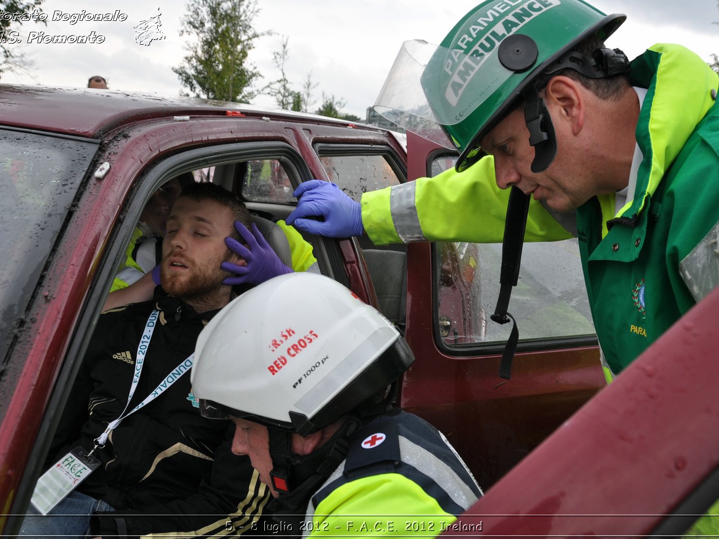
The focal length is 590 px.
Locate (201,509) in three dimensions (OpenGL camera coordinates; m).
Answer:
(-0.47, -0.71, -1.72)

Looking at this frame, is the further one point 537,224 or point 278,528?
point 537,224

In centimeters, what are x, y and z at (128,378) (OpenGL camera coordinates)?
(-81, -38, -205)

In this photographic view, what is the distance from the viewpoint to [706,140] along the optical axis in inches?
52.9

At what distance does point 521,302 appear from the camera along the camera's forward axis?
251 centimetres

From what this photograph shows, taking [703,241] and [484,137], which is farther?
[484,137]

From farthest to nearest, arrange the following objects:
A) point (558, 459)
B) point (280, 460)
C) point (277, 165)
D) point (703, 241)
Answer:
point (277, 165)
point (280, 460)
point (703, 241)
point (558, 459)

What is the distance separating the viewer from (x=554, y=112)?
1606 mm

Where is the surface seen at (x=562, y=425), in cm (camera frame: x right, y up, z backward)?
(27, -21, -79)

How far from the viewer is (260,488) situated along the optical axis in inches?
69.1

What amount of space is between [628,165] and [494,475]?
124 centimetres

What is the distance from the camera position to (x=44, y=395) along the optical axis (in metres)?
1.01

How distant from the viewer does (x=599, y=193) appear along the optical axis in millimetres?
1734

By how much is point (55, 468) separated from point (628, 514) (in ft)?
5.58

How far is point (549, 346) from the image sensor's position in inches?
96.6

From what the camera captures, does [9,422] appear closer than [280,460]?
Yes

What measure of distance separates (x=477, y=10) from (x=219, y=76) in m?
12.9

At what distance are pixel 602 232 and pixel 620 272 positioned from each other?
0.27 metres

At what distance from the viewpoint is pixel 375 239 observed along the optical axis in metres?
2.41

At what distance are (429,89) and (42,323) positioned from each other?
1294mm

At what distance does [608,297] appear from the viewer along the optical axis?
1626 millimetres

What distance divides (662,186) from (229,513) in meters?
1.50

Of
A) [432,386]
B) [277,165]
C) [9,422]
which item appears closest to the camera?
[9,422]
